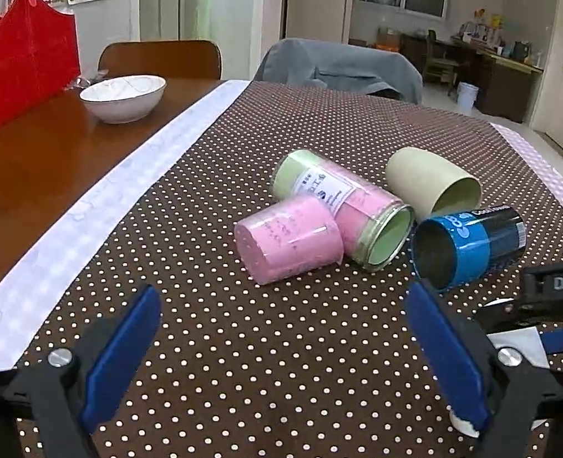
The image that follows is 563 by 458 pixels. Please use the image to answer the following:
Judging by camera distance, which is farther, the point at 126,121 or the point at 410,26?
the point at 410,26

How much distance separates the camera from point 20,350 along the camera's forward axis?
19.7cm

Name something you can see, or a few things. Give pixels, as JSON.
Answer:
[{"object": "cup", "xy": [520, 345]}, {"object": "white bowl", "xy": [122, 95]}]

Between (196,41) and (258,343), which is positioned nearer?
(258,343)

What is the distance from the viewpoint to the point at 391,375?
0.218 meters

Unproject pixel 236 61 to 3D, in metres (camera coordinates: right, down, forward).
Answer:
(-0.325, -1.185, 2.213)

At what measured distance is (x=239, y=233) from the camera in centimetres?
27.2

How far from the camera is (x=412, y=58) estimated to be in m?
3.941

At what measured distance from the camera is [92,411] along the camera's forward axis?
0.205 ft

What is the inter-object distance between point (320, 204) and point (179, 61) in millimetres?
854

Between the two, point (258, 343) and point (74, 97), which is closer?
point (258, 343)

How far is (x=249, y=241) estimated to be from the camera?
0.856 feet

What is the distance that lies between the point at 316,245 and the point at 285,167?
10.4 centimetres

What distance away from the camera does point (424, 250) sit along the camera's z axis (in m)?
0.297

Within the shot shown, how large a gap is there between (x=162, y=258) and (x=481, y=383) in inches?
10.98

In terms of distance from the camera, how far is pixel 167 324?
24.3cm

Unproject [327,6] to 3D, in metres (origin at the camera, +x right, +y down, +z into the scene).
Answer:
(0.508, -2.409, 3.148)

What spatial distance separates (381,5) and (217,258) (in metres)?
5.068
